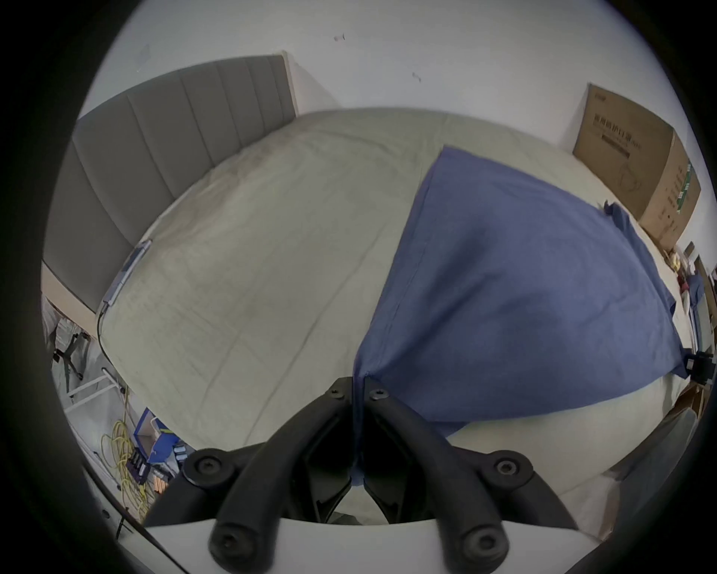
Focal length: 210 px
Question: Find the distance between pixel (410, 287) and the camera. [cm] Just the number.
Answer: 16.2

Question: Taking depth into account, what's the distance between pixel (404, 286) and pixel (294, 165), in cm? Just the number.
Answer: 31.6

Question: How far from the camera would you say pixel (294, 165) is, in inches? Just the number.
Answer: 13.1

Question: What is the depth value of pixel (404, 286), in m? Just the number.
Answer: 0.164

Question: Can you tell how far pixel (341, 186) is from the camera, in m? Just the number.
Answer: 0.265

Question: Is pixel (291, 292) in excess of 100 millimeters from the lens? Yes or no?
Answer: yes

